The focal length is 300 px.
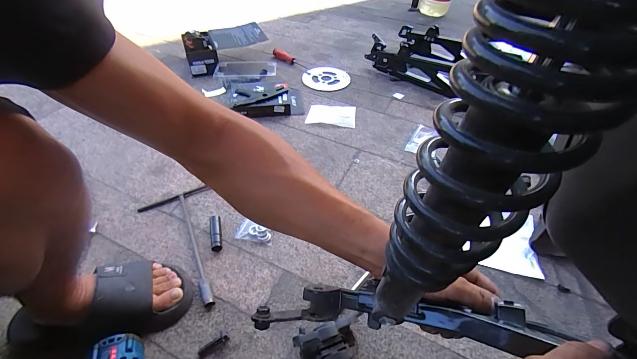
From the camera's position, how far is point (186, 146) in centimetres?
27.1

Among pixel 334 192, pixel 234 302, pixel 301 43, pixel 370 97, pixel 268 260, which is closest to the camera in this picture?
pixel 334 192

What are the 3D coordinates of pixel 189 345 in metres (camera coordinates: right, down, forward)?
(-0.204, 0.263, 0.472)

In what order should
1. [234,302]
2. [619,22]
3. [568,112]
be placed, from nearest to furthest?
[619,22] < [568,112] < [234,302]

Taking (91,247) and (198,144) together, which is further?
(91,247)

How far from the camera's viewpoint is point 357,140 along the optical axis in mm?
844

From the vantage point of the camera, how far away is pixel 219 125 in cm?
27.7

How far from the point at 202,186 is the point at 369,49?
0.934 metres

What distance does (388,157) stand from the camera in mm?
800

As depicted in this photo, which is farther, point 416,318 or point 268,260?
point 268,260

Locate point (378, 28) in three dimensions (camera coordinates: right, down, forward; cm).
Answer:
(28.8, -72.7, 143.8)

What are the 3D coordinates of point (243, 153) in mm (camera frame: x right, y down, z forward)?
(-70, -25, 281)

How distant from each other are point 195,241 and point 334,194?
41.1 centimetres

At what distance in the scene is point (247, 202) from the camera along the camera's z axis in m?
0.292

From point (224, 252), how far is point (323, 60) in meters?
0.873

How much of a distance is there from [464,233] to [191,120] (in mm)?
234

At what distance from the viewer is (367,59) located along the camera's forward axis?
1142mm

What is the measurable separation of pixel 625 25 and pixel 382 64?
1113 millimetres

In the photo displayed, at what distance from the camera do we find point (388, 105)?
38.53 inches

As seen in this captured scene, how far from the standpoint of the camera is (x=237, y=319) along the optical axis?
1.645ft

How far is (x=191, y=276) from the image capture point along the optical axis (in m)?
0.547

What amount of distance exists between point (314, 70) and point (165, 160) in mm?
622

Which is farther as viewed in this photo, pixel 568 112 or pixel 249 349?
pixel 249 349
